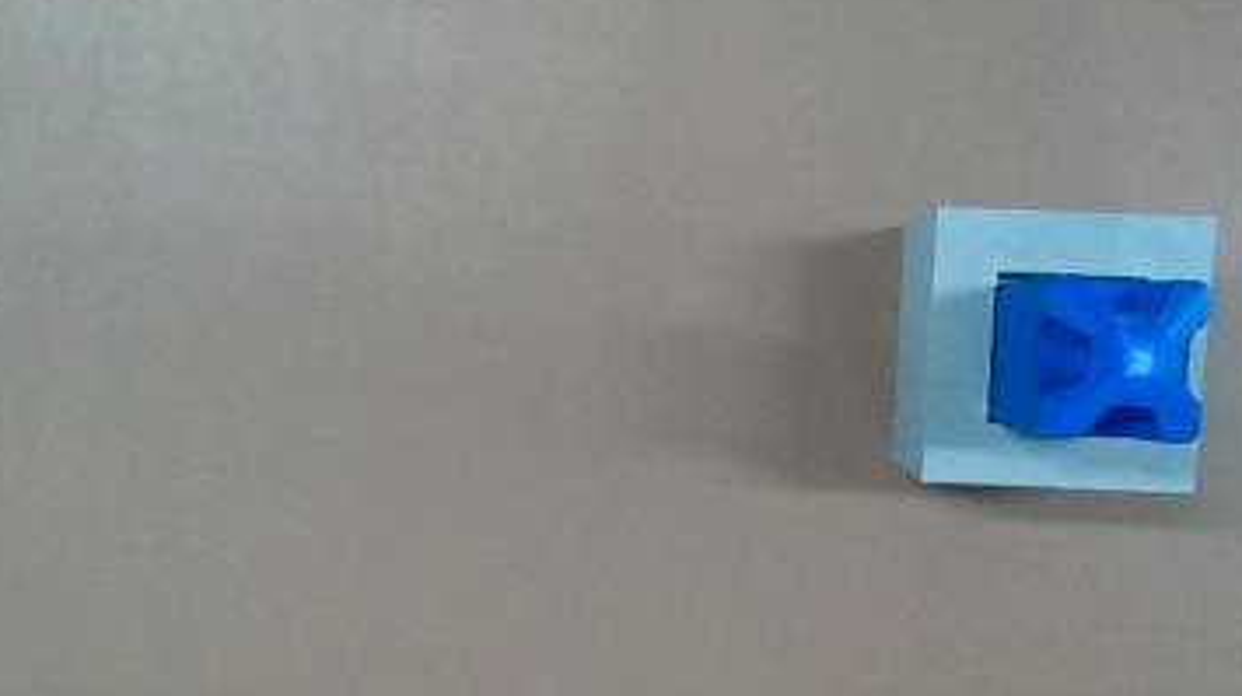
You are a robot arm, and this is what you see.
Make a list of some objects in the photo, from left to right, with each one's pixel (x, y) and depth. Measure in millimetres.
- light blue box: [953, 257], 438 mm
- blue plastic block: [1068, 354], 381 mm

